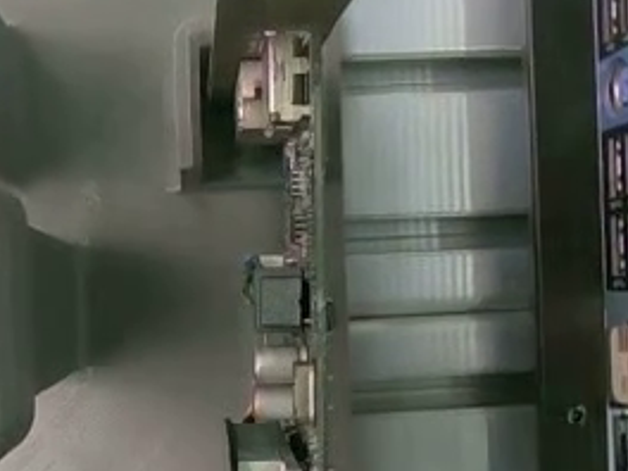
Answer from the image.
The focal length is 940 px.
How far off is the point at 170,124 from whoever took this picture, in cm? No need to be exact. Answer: Roughly 23cm
